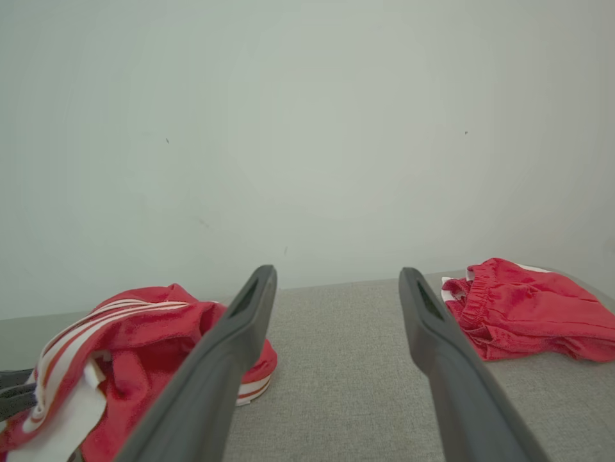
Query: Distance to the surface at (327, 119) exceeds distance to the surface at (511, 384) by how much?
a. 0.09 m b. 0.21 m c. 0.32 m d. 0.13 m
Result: c
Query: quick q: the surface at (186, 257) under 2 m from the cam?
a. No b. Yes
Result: b
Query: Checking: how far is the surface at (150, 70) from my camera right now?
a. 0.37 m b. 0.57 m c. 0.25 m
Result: b
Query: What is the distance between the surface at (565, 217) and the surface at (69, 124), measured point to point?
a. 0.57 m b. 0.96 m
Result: b
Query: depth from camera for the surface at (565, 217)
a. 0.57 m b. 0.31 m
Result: a
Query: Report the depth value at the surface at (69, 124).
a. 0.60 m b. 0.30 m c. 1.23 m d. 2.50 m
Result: a
